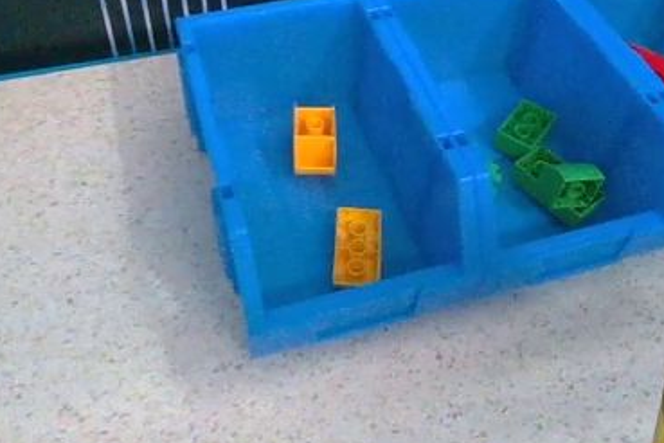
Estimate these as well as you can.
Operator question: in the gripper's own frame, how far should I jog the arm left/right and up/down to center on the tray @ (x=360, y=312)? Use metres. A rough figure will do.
right by 0.03 m, down by 0.23 m

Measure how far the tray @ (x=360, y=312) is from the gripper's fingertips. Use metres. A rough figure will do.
0.35 m

